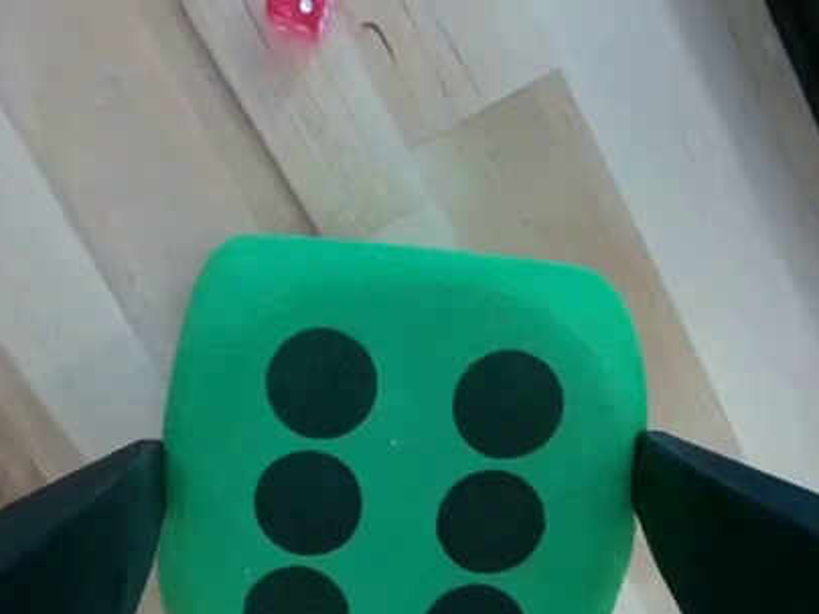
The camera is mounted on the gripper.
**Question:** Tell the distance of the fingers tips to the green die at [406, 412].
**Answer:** 0.014 m

